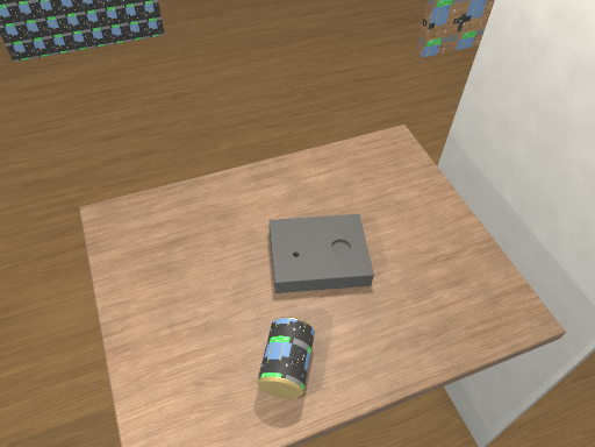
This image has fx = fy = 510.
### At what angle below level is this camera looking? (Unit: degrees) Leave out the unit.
52

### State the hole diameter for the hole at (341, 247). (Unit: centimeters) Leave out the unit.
3.7

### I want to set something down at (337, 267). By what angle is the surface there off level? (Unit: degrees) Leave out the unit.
0

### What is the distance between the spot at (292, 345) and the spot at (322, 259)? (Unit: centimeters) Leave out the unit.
19.9

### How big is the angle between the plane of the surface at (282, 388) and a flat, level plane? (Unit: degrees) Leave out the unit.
89

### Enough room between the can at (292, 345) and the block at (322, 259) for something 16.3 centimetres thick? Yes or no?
no

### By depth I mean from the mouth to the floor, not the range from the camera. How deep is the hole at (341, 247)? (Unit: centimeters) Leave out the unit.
0.8

